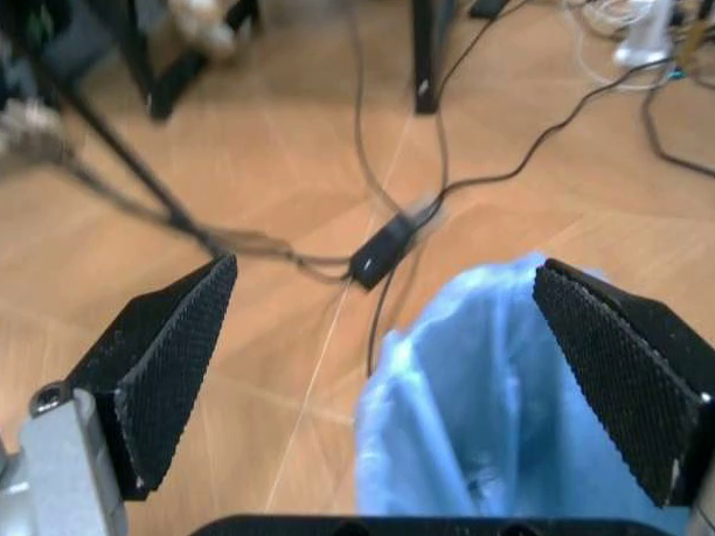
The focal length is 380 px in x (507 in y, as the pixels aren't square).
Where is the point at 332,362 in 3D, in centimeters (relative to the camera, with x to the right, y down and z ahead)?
(-3.9, 11.5, 61.4)

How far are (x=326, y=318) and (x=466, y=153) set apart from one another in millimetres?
413

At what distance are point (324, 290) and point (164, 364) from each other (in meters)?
0.61

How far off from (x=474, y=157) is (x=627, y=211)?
0.29 metres

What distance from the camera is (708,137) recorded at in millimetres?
710

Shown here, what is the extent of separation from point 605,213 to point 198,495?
74.1 centimetres

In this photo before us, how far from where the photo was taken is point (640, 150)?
2.382 ft

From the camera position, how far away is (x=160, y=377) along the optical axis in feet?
0.27

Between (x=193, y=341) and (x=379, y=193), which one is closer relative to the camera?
(x=193, y=341)

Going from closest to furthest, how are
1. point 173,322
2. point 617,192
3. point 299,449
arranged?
1. point 173,322
2. point 299,449
3. point 617,192

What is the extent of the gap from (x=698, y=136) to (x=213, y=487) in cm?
96.9

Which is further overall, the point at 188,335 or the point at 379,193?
the point at 379,193

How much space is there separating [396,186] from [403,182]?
0.02 m

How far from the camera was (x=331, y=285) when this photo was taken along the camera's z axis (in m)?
0.69

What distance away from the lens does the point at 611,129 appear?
770mm

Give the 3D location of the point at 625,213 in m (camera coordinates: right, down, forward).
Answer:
(0.466, -0.072, 0.653)

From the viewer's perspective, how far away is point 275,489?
0.52 m

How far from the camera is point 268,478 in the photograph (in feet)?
1.74

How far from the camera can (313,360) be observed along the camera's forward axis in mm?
621

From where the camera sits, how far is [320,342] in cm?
63.5

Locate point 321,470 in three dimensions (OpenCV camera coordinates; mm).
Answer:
(-49, 213, 531)

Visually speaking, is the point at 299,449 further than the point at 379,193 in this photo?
No

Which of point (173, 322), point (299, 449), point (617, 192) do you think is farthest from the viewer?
point (617, 192)
